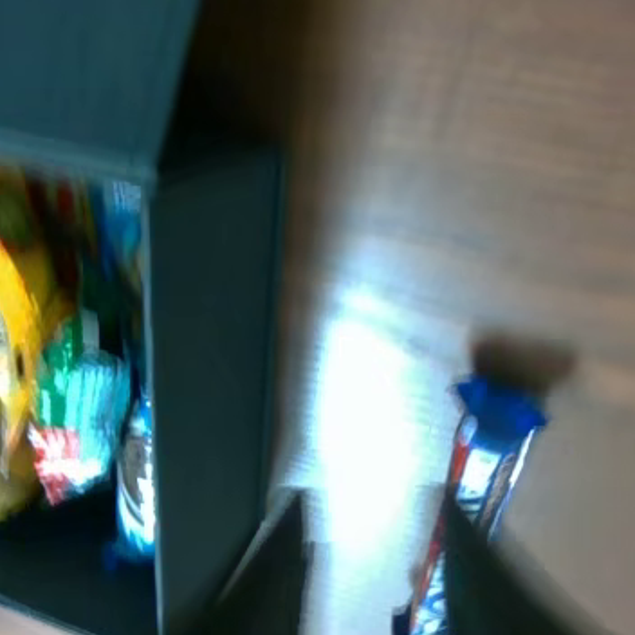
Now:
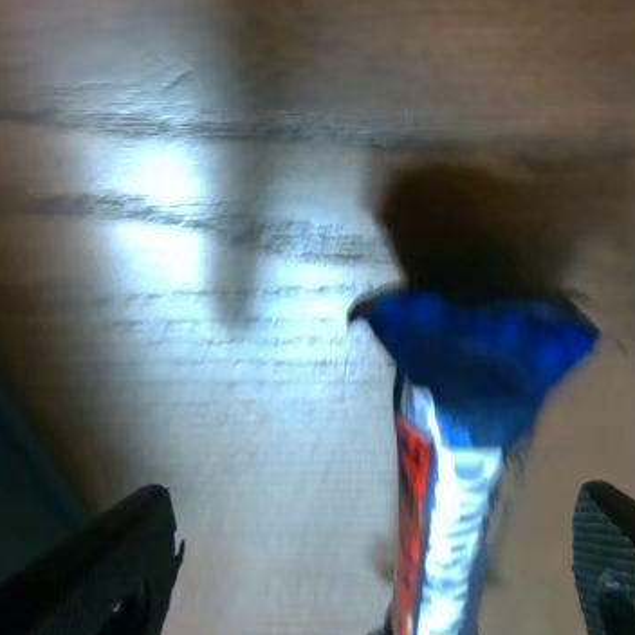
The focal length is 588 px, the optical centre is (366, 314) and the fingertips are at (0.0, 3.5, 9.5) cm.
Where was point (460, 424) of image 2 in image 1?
[485, 439]
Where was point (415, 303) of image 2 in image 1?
[476, 388]
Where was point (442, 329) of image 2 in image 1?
[484, 401]
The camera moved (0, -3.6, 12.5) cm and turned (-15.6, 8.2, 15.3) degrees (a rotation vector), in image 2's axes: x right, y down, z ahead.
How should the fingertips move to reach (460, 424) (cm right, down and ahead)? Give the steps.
In image 1: (485, 439)
Lens distortion: small
Without the rotation = (485, 439) rotated by (15.6, -8.2, -15.3) degrees = (405, 254)
Disparity in y = 254 − 424 = -170 px
Pixels from centre = 254 − 314 = -60 px
Depth = (focal length × move down − pixels from centre × move ahead) / disparity = (588 × (-3.6) − (-60) × 12.5) / (-170) = (-2116.8 − (-750)) / (-170) = -1366.8 / (-170) = 8.0 cm
Right of the camera = (x − centre x) × depth / focal length = (460 − 366) × 8.0 / 588 = 1.3 cm
Down from the camera = (y − centre y) × depth / focal length = (424 − 314) × 8.0 / 588 = 1.5 cm
Offset = (right, down, depth) − fingertips = (1.3, 1.5, 8.0) − (0.0, 3.5, 9.5) = (1.3, -2.0, -1.5) cm
Would closing now pinch that exact spot? no
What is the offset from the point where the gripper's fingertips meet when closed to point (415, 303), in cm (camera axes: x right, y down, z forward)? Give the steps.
In image 1: (476, 388)
Lens distortion: small
Without the rotation = (476, 388) rotated by (15.6, -8.2, -15.3) degrees = (386, 208)
Disparity in y = 208 − 303 = -95 px
Pixels from centre = 208 − 314 = -106 px
Depth = (focal length × move down − pixels from centre × move ahead) / disparity = (588 × (-3.6) − (-106) × 12.5) / (-95) = (-2116.8 − (-1325)) / (-95) = -791.8 / (-95) = 8.3 cm
Right of the camera = (x − centre x) × depth / focal length = (415 − 366) × 8.3 / 588 = 0.7 cm
Down from the camera = (y − centre y) × depth / focal length = (303 − 314) × 8.3 / 588 = -0.2 cm
Offset = (right, down, depth) − fingertips = (0.7, -0.2, 8.3) − (0.0, 3.5, 9.5) = (0.7, -3.7, -1.2) cm
Would closing now pinch that exact spot? no
